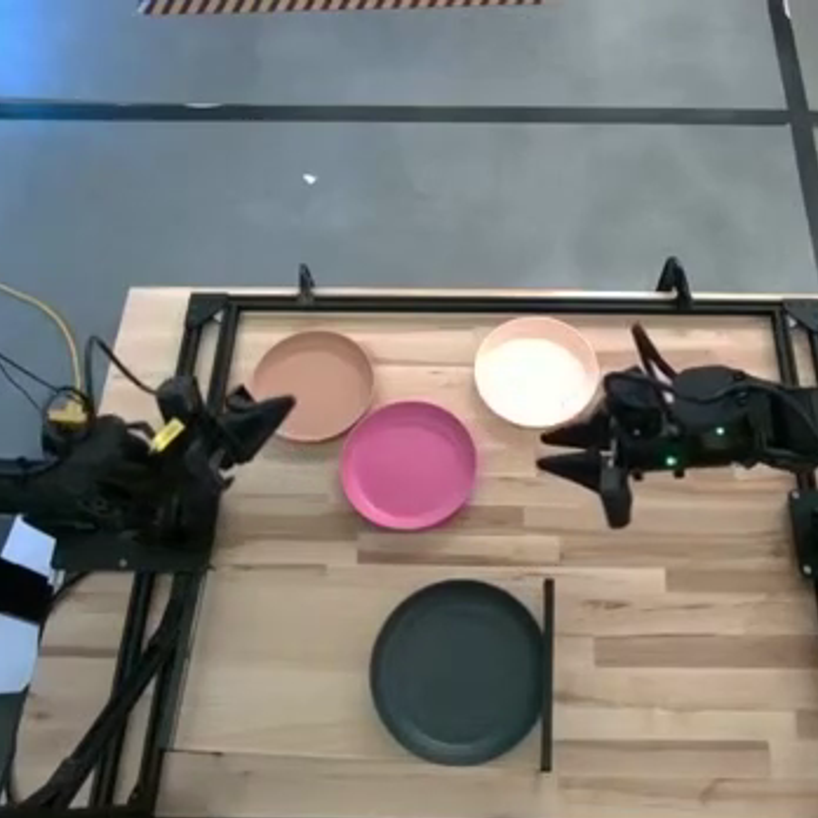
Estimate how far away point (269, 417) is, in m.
0.809
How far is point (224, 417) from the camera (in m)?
0.799
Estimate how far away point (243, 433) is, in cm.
81.3
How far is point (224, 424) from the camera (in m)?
0.791
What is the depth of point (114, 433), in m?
0.766
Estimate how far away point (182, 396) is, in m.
0.784
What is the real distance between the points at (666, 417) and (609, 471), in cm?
8.9
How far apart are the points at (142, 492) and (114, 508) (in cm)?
4.8
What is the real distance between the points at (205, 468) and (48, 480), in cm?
24.7
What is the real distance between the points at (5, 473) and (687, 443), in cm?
75.6
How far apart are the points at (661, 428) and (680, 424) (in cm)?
2.0
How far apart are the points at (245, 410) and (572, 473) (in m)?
0.366
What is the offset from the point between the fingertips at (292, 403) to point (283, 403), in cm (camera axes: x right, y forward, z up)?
-0.8, -0.8, 0.0
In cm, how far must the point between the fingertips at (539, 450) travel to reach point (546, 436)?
1.8
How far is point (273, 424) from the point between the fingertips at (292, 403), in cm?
3.0
